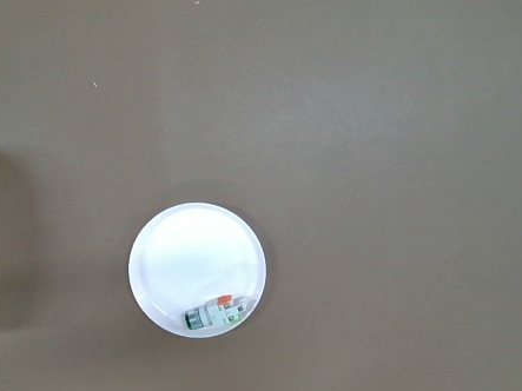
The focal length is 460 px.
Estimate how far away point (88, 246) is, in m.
0.628
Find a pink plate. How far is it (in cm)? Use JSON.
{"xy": [197, 260], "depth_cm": 61.9}
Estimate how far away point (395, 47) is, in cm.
57.4
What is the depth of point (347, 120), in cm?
59.0
